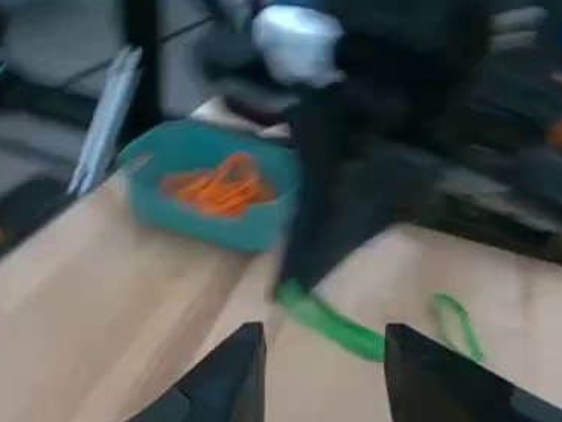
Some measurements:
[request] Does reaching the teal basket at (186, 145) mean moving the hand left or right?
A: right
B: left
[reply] B: left
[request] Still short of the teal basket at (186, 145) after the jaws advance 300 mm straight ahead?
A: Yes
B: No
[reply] A: Yes
